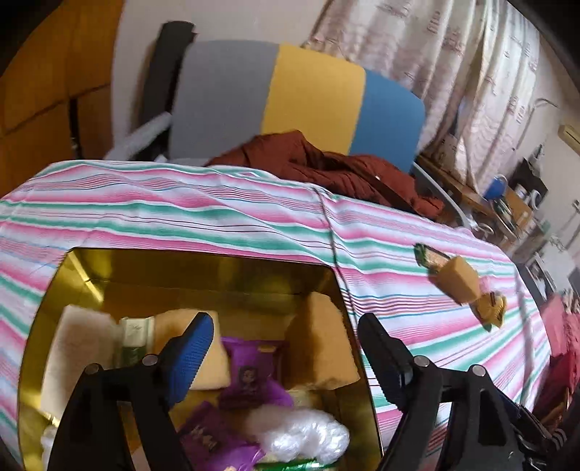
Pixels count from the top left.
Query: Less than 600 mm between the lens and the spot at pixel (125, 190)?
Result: yes
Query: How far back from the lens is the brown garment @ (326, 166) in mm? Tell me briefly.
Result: Around 531 mm.
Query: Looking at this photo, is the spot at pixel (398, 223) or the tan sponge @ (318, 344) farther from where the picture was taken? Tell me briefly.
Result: The spot at pixel (398, 223).
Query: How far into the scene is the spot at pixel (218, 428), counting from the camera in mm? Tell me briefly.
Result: About 107 mm.
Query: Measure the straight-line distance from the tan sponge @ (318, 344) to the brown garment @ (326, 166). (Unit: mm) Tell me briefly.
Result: Somewhere around 492 mm.
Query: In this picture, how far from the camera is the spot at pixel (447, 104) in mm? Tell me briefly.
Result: About 784 mm.
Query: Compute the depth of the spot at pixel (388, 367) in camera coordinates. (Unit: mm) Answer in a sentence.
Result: It's about 74 mm away.
